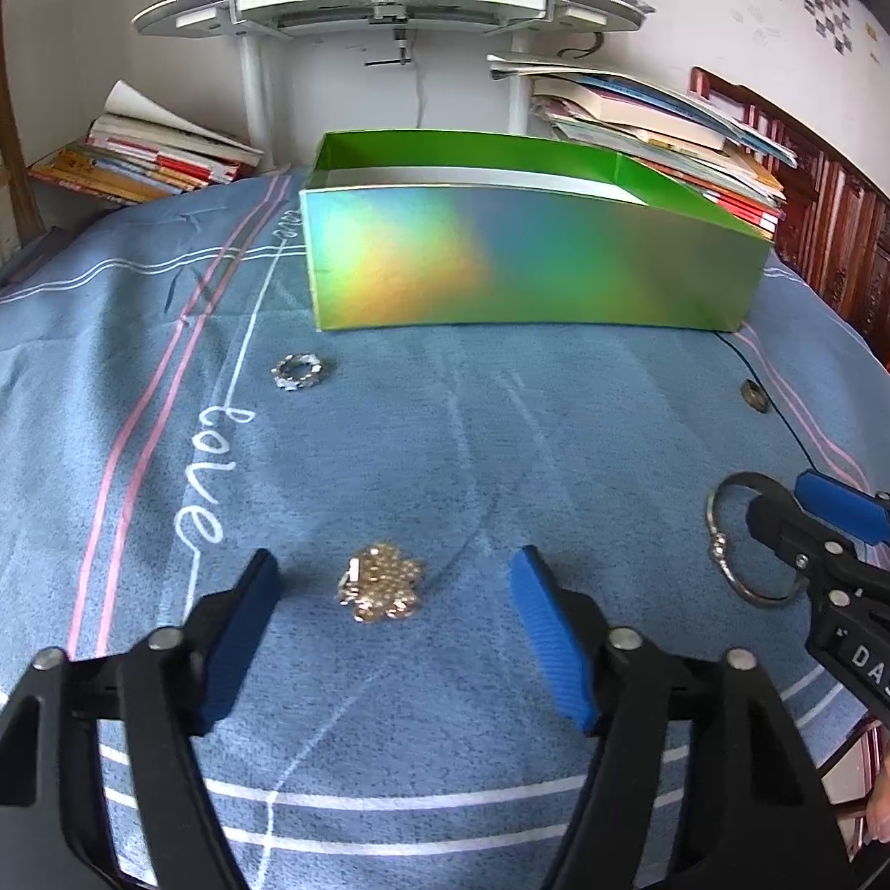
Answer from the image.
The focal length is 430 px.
The span of the gold brooch from edge to edge is 0.8in.
Comparing the gold brooch with the green holographic box, the nearer to the camera is the gold brooch.
